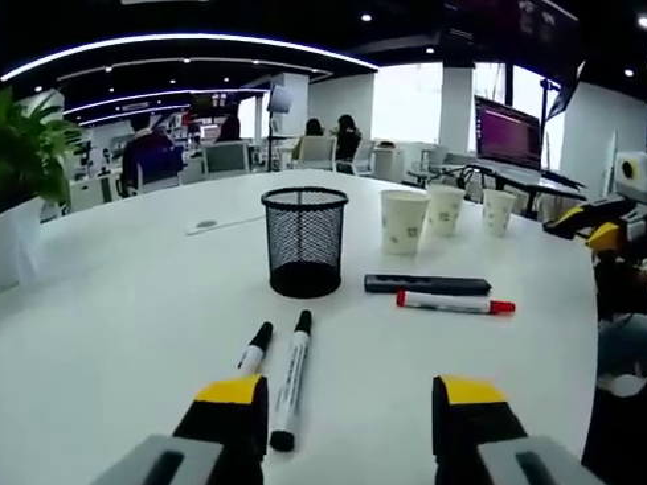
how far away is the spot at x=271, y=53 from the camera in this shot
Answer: I'd say 453 centimetres.
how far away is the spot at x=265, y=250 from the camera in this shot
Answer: I'd say 40 centimetres.
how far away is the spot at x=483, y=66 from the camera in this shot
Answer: I'd say 349 centimetres.
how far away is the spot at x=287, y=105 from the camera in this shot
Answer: I'd say 342 centimetres.
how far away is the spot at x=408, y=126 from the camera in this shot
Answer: I'd say 486 centimetres.
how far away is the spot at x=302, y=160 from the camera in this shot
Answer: I'd say 307 centimetres.
